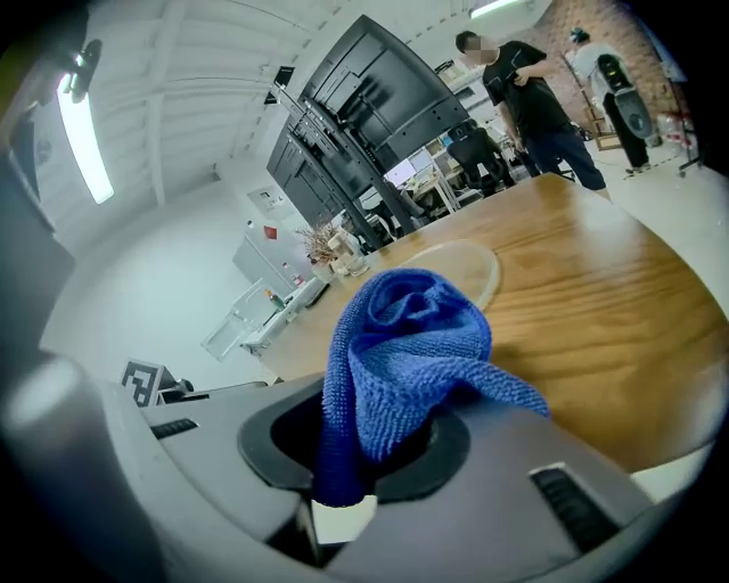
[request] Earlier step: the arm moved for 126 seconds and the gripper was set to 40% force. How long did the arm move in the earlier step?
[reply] The arm moved for 126 seconds.
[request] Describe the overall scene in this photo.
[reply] A gripper holds a bunched-up blue cloth in front of a wooden table with a round, pale disc on it. Behind it is a bright, white-walled room with large dark screens on a stand, desks and a chair. Two people are standing in the background at the upper right.
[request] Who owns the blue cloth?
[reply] The photo can't show who owns the cloth, so I can't tell.
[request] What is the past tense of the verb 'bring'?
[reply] Brought
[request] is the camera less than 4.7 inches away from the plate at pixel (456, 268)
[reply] No.
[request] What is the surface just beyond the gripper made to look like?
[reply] Brown wood grain
